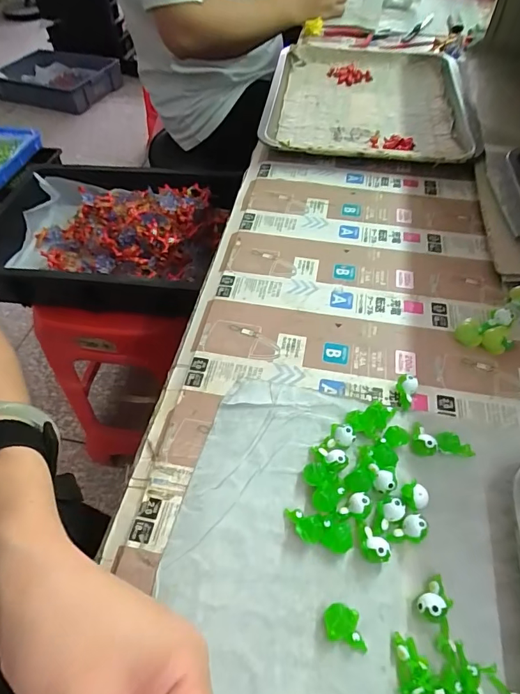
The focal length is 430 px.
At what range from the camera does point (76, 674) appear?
14.2 centimetres

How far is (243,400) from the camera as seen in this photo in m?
0.320

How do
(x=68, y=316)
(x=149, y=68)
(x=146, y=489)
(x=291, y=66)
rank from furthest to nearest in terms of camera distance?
(x=149, y=68) → (x=68, y=316) → (x=291, y=66) → (x=146, y=489)

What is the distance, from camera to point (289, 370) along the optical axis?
33.9cm

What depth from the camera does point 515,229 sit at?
0.407 m

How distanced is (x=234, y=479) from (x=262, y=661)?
0.326 feet

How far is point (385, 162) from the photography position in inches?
19.44

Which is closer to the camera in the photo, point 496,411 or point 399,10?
point 496,411

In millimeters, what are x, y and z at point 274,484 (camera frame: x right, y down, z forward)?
(10, 91, 285)

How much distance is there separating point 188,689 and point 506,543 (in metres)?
0.206

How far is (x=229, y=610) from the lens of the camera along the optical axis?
24.2cm

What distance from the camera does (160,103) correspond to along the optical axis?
3.290 feet

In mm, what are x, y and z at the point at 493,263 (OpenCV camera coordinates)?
(218, -78, 401)

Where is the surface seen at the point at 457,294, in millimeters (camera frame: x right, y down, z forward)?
(177, -47, 385)

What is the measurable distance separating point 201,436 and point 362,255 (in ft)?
0.775

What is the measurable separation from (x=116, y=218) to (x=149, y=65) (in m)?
0.467

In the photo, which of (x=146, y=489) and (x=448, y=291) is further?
(x=448, y=291)

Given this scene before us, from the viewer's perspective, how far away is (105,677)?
0.145m

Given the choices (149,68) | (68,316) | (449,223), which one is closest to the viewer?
(449,223)

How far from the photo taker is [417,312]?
37.7 centimetres

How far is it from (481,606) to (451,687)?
0.047m

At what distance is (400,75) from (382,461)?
0.628 m
